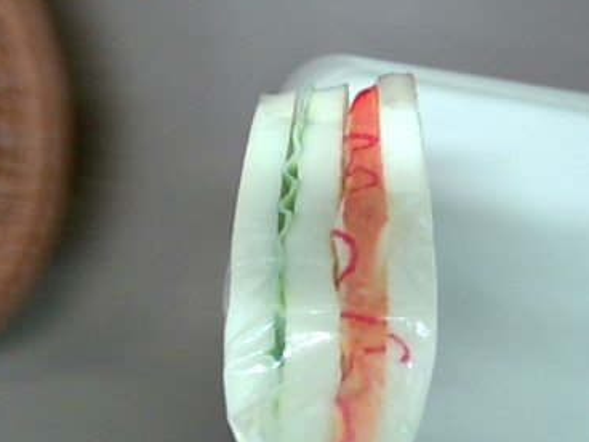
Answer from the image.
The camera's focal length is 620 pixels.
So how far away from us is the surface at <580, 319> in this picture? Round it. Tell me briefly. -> Estimated at 33 cm.
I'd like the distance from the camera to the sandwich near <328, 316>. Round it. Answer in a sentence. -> Its depth is about 13 cm.
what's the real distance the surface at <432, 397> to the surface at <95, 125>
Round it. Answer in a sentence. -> My estimate is 24 cm.
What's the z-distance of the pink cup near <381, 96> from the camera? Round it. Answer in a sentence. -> I can't answer that: there isn't a pink cup in the photo.
